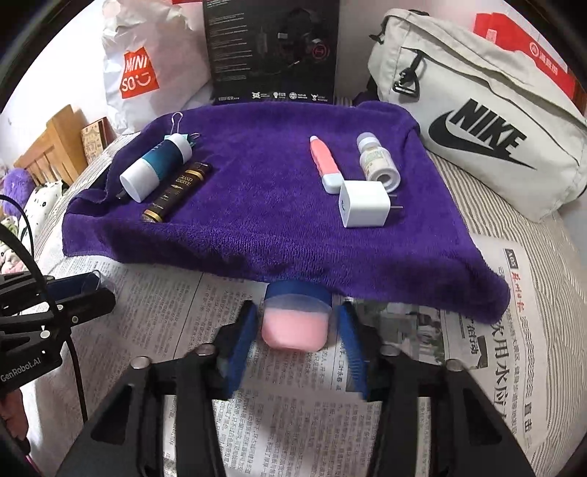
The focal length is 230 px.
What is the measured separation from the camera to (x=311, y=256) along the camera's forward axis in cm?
10.5

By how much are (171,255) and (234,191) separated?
3.08 inches

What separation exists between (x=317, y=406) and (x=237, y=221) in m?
0.13

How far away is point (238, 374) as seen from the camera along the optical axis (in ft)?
0.25

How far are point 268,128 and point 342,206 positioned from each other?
157mm

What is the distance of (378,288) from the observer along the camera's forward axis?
0.12 m

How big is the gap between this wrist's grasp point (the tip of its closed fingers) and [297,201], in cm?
8.4

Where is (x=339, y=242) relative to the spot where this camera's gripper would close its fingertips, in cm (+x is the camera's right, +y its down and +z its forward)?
(2.6, -4.1, 1.9)

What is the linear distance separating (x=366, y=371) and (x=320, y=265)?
5.5cm

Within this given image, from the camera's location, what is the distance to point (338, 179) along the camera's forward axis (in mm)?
169

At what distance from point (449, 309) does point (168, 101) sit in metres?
0.45

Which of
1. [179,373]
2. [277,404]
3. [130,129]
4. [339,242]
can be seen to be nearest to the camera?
[179,373]

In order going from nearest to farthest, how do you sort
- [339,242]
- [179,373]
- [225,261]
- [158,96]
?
[179,373], [225,261], [339,242], [158,96]

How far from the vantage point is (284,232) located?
0.15 metres

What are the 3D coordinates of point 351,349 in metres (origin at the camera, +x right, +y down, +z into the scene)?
(0.023, 0.043, 0.090)

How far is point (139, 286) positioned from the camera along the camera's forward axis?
0.13 m

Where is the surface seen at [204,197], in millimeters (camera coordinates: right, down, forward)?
(-79, -44, 176)

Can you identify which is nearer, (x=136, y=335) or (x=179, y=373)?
(x=179, y=373)

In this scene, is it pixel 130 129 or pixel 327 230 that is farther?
pixel 130 129

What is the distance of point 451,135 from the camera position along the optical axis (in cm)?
19.3

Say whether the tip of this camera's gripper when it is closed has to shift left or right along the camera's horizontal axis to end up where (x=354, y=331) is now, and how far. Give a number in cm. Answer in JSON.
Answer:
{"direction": "right", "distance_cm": 2.3}

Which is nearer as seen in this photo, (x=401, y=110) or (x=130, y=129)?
(x=401, y=110)

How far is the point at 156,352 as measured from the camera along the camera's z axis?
107mm

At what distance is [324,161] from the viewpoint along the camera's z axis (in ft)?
0.60

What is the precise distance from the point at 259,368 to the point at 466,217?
0.21 m

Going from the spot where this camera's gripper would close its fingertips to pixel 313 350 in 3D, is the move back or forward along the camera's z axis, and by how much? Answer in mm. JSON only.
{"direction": "back", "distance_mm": 23}

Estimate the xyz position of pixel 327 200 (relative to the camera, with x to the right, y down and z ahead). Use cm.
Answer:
(2.3, -3.8, 17.1)
